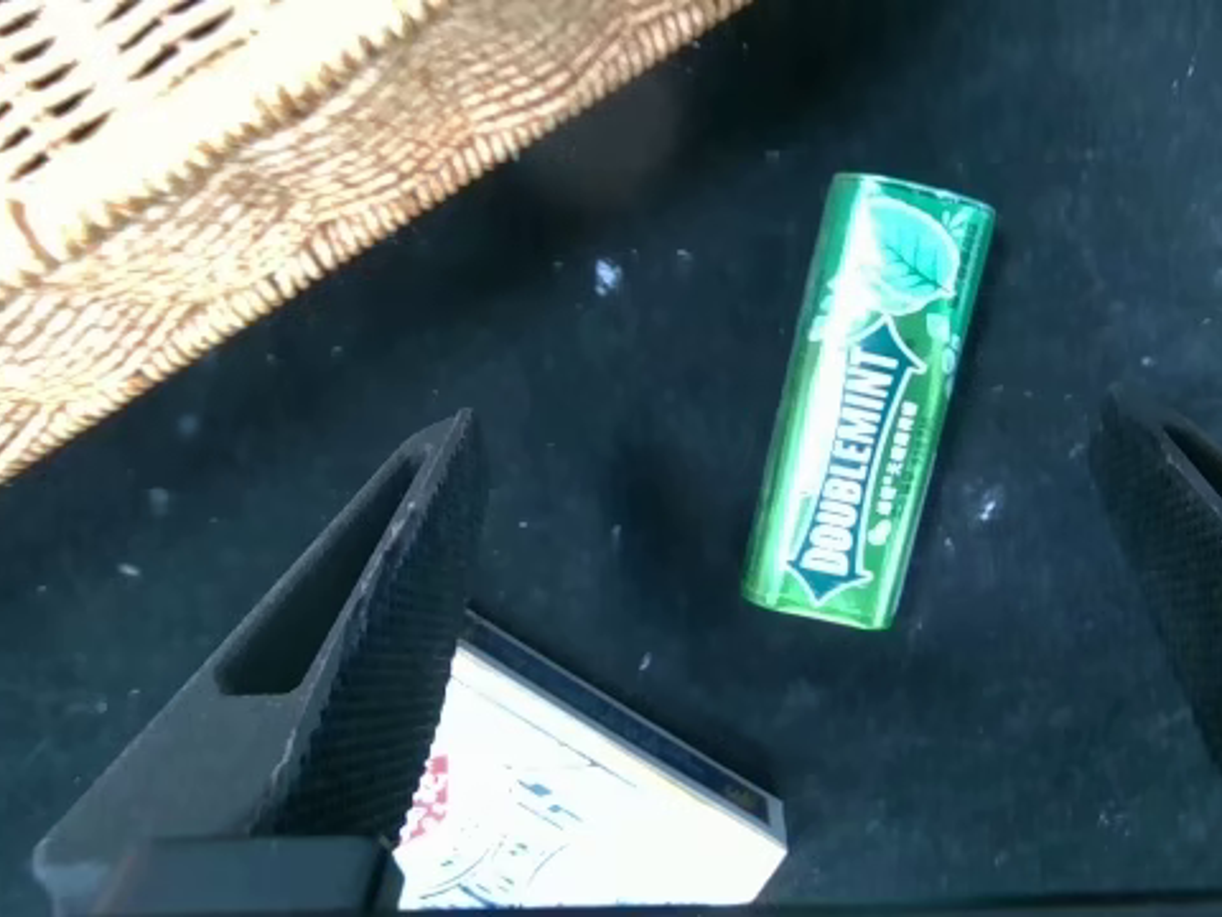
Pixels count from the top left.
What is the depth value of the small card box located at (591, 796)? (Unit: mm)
About 158 millimetres.
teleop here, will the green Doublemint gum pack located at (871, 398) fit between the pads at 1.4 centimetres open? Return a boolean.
false
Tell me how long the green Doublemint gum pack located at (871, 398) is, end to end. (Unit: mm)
80 millimetres, roughly.
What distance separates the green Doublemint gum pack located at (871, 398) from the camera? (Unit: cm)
The green Doublemint gum pack located at (871, 398) sits about 14.8 centimetres away.
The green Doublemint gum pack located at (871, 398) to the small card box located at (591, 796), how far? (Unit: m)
They're about 0.092 metres apart.
